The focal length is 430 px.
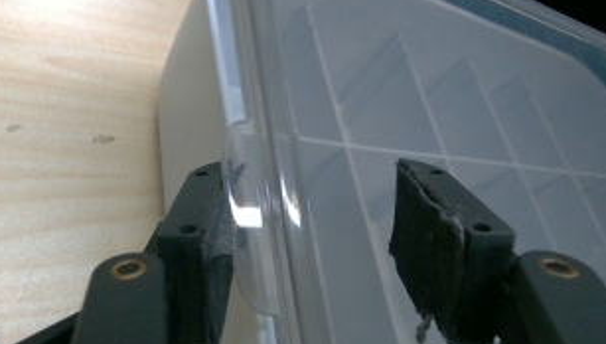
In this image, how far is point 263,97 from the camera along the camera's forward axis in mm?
102

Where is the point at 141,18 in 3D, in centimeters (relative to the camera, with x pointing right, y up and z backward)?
(-8.4, 8.0, -21.7)

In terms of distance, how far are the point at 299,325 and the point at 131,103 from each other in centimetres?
14.7

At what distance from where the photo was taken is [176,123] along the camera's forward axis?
16.9 centimetres

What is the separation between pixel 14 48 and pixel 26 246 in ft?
0.284

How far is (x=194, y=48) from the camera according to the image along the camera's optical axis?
15.8cm

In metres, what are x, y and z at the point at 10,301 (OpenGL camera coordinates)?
(-0.096, -0.043, -0.136)

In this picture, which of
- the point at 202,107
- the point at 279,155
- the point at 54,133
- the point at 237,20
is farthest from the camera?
the point at 54,133

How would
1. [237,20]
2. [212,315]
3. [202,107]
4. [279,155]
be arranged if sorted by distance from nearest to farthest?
1. [212,315]
2. [279,155]
3. [237,20]
4. [202,107]

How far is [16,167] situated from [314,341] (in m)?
0.135

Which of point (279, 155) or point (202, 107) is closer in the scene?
point (279, 155)

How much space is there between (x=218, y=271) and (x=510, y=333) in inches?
1.97

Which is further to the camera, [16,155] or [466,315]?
[16,155]

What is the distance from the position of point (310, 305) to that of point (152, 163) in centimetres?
12.4

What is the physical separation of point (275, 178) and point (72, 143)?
117 mm

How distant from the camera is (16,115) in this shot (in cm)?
16.2

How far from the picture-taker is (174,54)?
0.583ft

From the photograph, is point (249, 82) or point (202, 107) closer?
point (249, 82)

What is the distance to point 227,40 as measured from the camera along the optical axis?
118 mm

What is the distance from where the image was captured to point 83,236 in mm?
157

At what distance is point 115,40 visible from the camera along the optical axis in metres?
0.202

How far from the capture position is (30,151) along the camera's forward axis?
15.9 cm

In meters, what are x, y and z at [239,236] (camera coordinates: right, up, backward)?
(-0.013, -0.013, -0.088)
